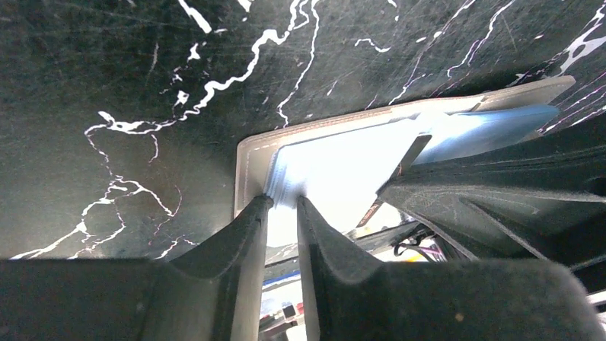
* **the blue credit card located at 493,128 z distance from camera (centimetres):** 15.2
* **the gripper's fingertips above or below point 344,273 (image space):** above
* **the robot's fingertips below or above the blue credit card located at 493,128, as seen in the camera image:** below
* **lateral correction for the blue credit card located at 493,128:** right
